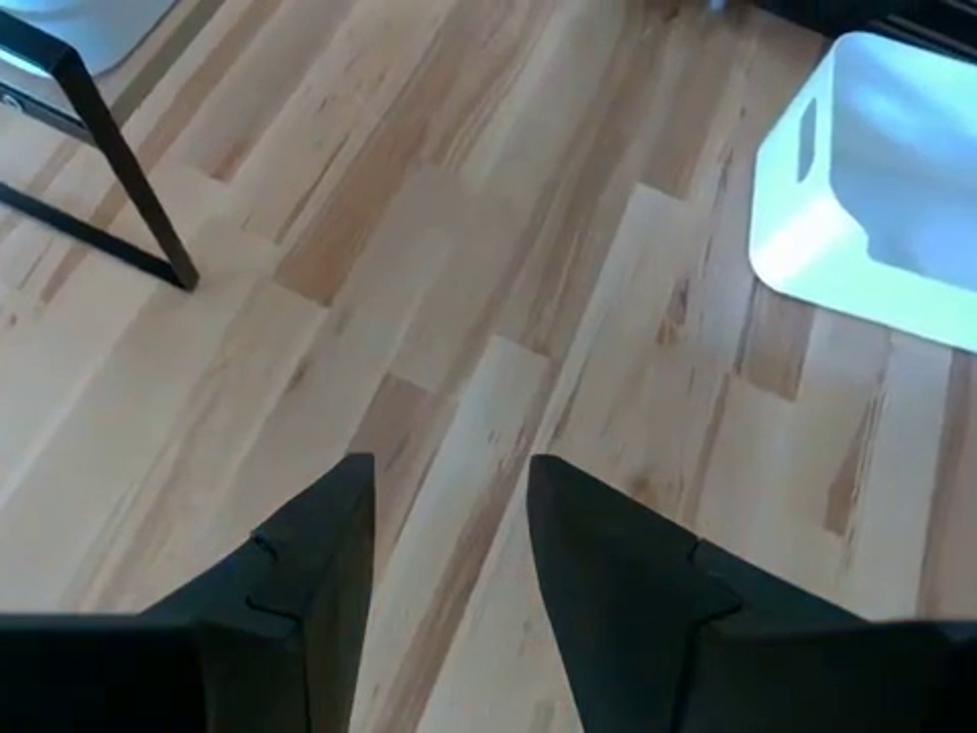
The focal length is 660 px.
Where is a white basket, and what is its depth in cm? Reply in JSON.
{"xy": [902, 155], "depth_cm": 44.5}
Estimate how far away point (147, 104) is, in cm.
40.6
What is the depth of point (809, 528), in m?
0.361
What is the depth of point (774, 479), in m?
0.368
